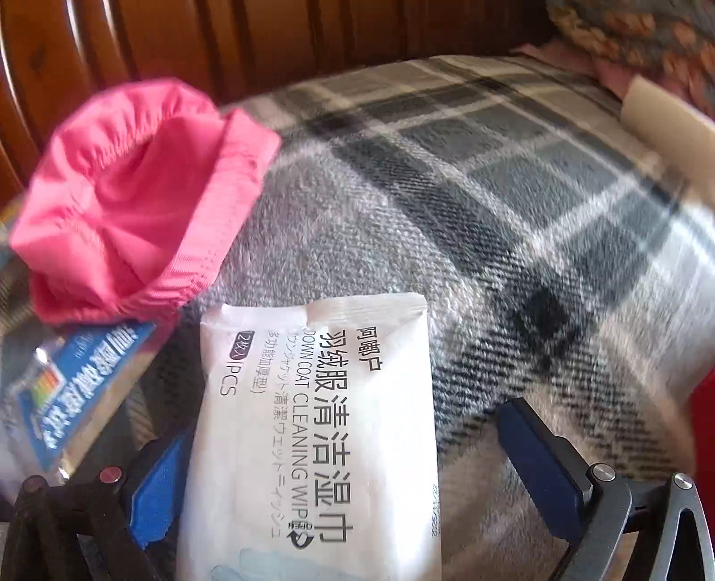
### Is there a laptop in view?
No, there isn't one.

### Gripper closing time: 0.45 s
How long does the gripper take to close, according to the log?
The gripper takes 0.45 s to close.

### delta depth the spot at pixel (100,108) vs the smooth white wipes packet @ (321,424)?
4.1 cm

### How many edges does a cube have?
A cube has 12 edges.

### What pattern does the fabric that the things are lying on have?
The fabric has a plaid pattern in grey, black and white.

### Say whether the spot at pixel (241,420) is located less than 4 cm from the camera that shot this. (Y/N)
N

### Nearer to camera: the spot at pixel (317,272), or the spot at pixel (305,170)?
The spot at pixel (317,272)

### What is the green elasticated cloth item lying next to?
The elasticated cloth item is pink, not green; it's next to a packet with a blue label.

